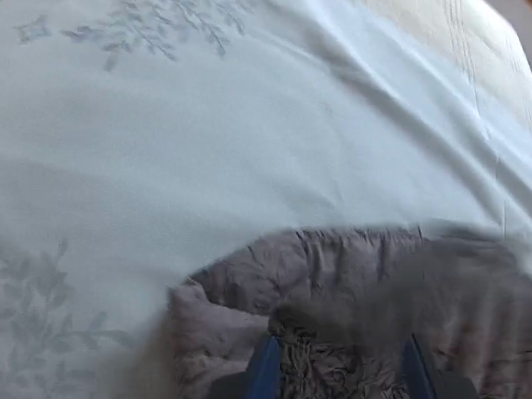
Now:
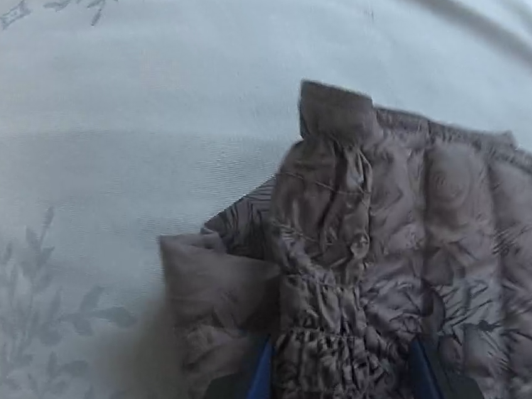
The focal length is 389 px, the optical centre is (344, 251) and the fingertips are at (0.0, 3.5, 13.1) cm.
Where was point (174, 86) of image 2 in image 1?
[172, 153]
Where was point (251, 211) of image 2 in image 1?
[226, 272]
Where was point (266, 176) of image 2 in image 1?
[238, 246]
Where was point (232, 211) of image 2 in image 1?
[212, 269]
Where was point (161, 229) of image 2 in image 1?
[158, 275]
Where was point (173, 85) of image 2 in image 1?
[171, 151]
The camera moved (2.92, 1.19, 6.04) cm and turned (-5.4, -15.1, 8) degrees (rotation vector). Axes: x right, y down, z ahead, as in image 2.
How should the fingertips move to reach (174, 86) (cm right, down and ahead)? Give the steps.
In image 1: (172, 153)
Lens distortion: large, but it has little effect on this depth
Corrected for the turn = (172, 153) rotated by (5.4, 15.1, -8) degrees = (268, 139)
Parallax in x = 268 - 174 = 94 px
Pixels from centre = 268 - 344 = -76 px
Depth = (focal length · move right - pixels from centre · move ahead) / parallax = (389 · 2.92 - (-76) · 6.04) / 94 = (1135.88 - (-459.04)) / 94 = 1594.92 / 94 = 17.0 cm
Right of the camera ≈ -8.6 cm
Down from the camera ≈ -8.3 cm
Offset = (right, down, depth) - fingertips = (-8.6, -8.3, 17.0) - (0.0, 3.5, 13.1) = (-8.6, -11.8, 3.9) cm
Between the fingers? no
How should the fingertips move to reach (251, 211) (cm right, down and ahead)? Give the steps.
In image 1: (226, 272)
Lens distortion: small
Corrected for the turn = (226, 272) rotated by (5.4, 15.1, -8) degrees = (333, 244)
Parallax in x = 333 - 251 = 82 px
Pixels from centre = 333 - 344 = -11 px
Depth = (focal length · move right - pixels from centre · move ahead) / parallax = (389 · 2.92 - (-11) · 6.04) / 82 = (1135.88 - (-66.44)) / 82 = 1202.32 / 82 = 14.7 cm
Right of the camera = (x - centre x) · depth / focal length = (251 - 344) · 14.7 / 389 = -3.5 cm
Down from the camera = (y - centre y) · depth / focal length = (211 - 251) · 14.7 / 389 = -1.5 cm
Offset = (right, down, depth) - fingertips = (-3.5, -1.5, 14.7) - (0.0, 3.5, 13.1) = (-3.5, -5.0, 1.6) cm
Between the fingers? no
